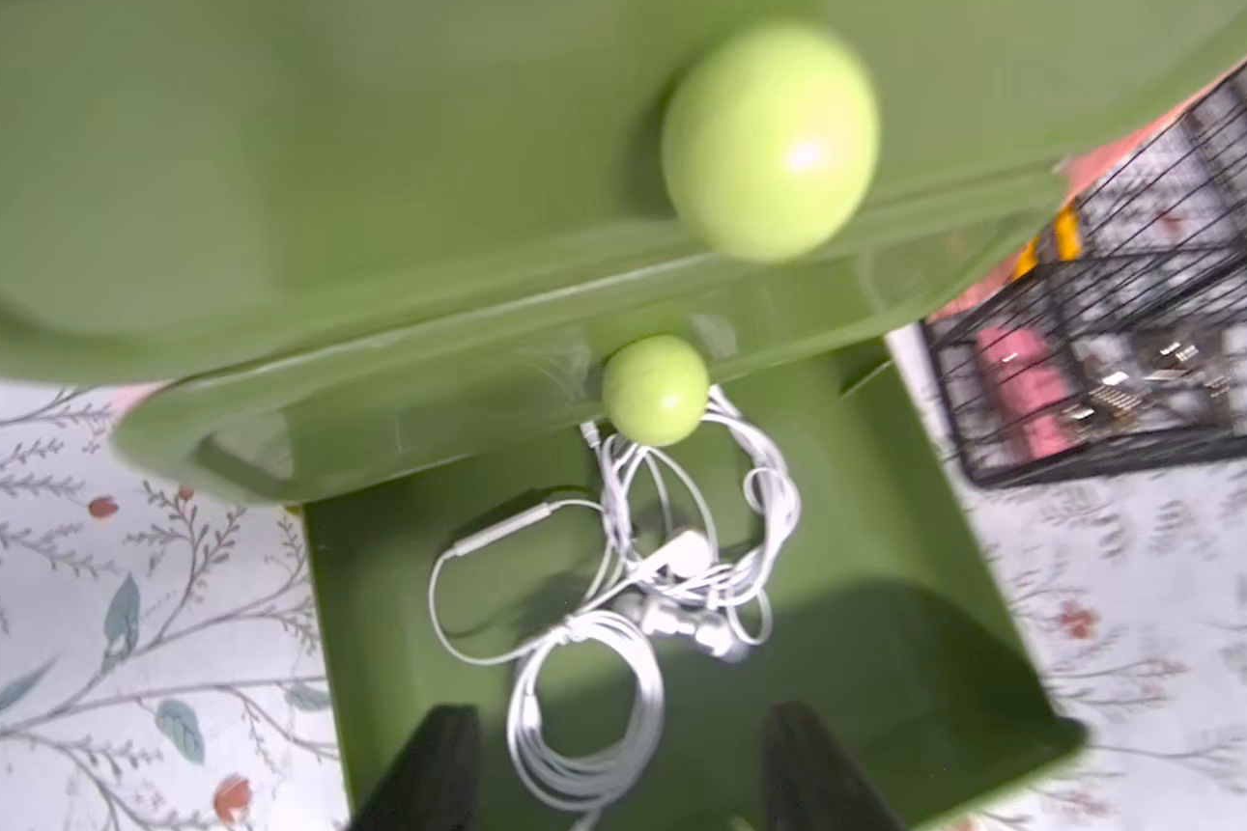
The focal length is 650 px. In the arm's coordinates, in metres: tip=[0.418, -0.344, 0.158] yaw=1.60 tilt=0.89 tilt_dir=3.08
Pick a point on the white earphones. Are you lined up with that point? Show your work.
White earphones: pixel (648, 581)
Spot straight below the gripper: (569, 700)
Error right in the image ≈ 0.026 m
Error up in the image ≈ 0.035 m
Image right, in the arm's axes = (cos(yaw), sin(yaw)) = (cos(1.60), sin(1.60)) = (-0.029, 1.000)
Image up, in the arm's axes = (-sin(yaw), cos(yaw)) = (-1.000, -0.029)
Move = error right * image right + error up * image up = 0.026 * (-0.029, 1.000) + 0.035 * (-1.000, -0.029) = (-0.036, 0.025) m
New position = tip + move = (0.418, -0.344) + (-0.036, 0.025) = (0.382, -0.319) m
Length of the move = sqrt((-0.036)^2 + 0.025^2) = 0.044 m
Lined up (within 0.02 m)? 0.044 >= 0.02, so no
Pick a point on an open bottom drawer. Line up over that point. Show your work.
Open bottom drawer: pixel (968, 591)
Spot straight below the gripper: (569, 700)
Error right in the image ≈ 0.128 m
Error up in the image ≈ 0.030 m
Image right, in the arm's axes = (cos(yaw), sin(yaw)) = (cos(1.60), sin(1.60)) = (-0.029, 1.000)
Image up, in the arm's axes = (-sin(yaw), cos(yaw)) = (-1.000, -0.029)
Move = error right * image right + error up * image up = 0.128 * (-0.029, 1.000) + 0.030 * (-1.000, -0.029) = (-0.034, 0.127) m
New position = tip + move = (0.418, -0.344) + (-0.034, 0.127) = (0.384, -0.217) m
Length of the move = sqrt((-0.034)^2 + 0.127^2) = 0.131 m
Lined up before the move (within 0.02 m)? 0.131 >= 0.02, so no
